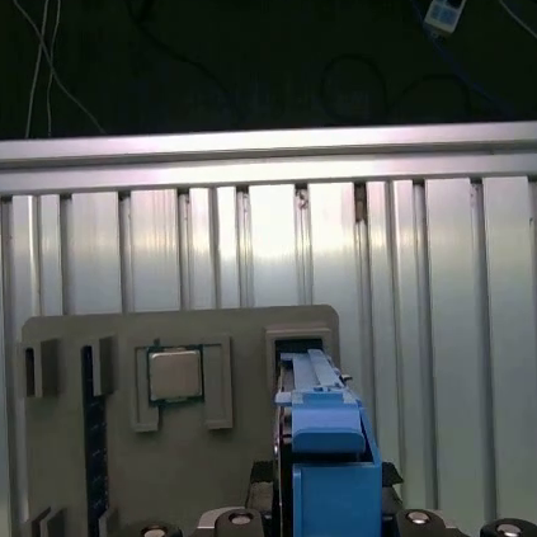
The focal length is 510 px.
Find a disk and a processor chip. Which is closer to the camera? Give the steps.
Disk: pixel (326, 477), depth ~ 11.8 cm
Processor chip: pixel (174, 375), depth ~ 32.0 cm
Depths: 11.8 < 32.0
Closer: disk
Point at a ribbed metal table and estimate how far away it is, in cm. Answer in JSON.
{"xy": [519, 361], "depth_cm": 34.3}
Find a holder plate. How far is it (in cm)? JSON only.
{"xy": [75, 489], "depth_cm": 32.6}
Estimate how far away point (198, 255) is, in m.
0.341
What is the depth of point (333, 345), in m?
0.330
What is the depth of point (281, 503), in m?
0.126
